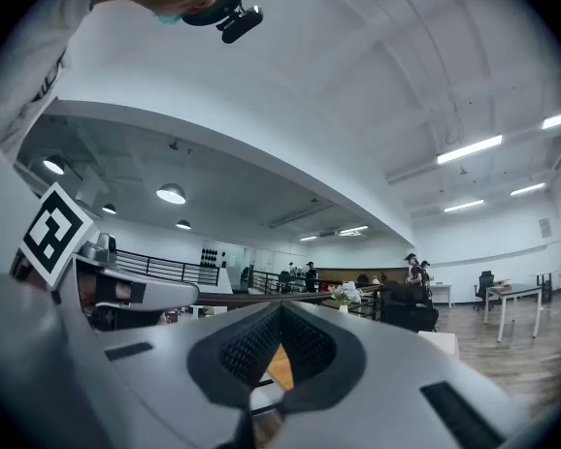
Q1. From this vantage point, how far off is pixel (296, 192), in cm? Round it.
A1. ~426 centimeters.

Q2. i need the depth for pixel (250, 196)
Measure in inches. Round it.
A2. ~183 inches.

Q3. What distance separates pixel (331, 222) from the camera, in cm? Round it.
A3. ~591 centimeters.

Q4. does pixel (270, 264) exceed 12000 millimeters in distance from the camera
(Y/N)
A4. N.

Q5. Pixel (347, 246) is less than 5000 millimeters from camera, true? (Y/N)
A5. N.

